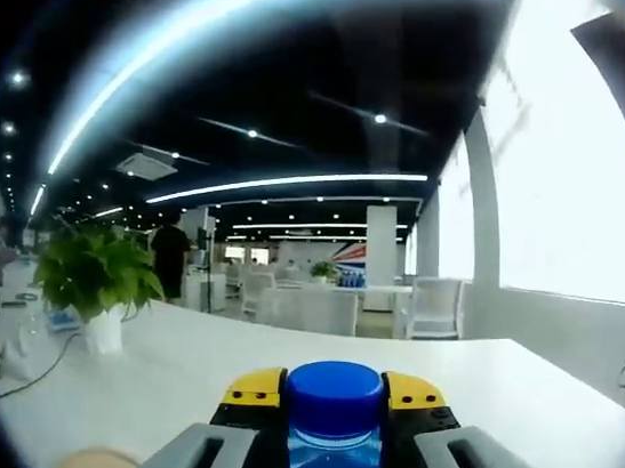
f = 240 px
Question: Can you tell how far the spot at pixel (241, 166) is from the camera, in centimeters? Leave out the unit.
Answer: 383

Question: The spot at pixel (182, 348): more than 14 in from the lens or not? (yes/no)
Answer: yes

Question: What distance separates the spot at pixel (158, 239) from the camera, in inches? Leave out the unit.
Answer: 127

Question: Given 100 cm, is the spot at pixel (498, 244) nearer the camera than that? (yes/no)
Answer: no

